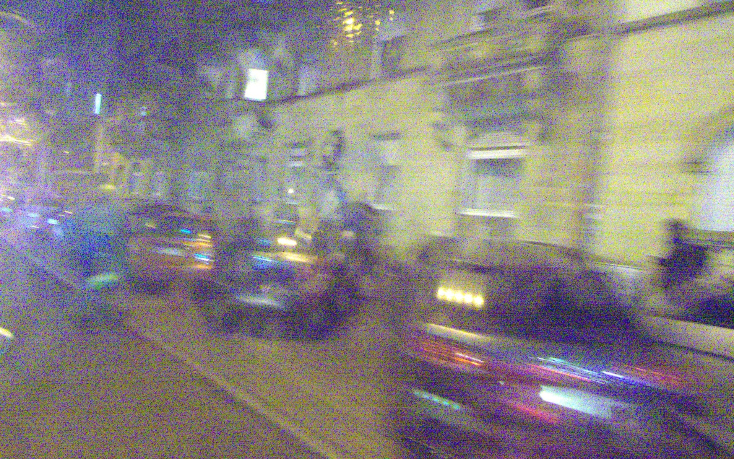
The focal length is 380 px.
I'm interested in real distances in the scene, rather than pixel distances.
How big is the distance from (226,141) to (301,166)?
3.87m

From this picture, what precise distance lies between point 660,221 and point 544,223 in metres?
1.95

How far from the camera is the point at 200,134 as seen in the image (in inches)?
728

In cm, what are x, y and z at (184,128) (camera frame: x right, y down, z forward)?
(-946, -550, 1941)

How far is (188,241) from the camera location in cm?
642

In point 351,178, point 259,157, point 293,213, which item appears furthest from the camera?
point 259,157

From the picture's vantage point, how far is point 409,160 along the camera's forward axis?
33.9ft

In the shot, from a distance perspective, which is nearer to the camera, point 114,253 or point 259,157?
point 114,253

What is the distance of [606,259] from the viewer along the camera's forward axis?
23.7ft

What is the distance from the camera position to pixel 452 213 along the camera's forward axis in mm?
9413

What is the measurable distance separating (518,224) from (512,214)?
46 cm

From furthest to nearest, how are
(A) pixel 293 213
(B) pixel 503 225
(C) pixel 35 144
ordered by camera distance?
(C) pixel 35 144 > (A) pixel 293 213 > (B) pixel 503 225

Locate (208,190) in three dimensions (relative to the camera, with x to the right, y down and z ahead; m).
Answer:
(-7.52, -2.23, 17.66)

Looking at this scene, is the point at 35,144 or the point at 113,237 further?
the point at 35,144

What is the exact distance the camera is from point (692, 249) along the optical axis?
214 inches

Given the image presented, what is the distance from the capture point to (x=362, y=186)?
11371 millimetres

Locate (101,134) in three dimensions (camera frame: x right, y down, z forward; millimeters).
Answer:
(-20765, -7832, 29317)

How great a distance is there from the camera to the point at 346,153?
13.7 m

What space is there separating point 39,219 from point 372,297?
30.4ft

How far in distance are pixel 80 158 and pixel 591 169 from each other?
3650 centimetres

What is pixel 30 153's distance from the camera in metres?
49.9

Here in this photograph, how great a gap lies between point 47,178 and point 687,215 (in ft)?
187

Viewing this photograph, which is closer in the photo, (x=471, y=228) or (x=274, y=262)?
(x=274, y=262)
